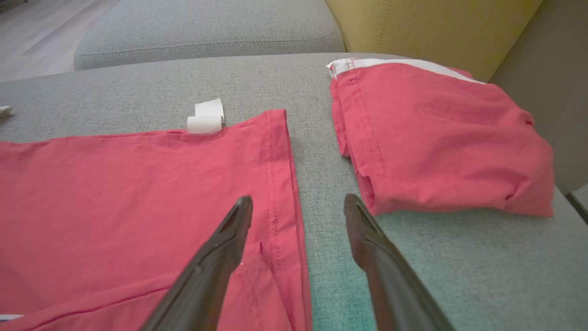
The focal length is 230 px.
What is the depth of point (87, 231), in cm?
13.3
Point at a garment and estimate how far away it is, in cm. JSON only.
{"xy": [446, 148], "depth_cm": 14.9}
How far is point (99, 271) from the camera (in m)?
0.121
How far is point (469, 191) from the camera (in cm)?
13.6
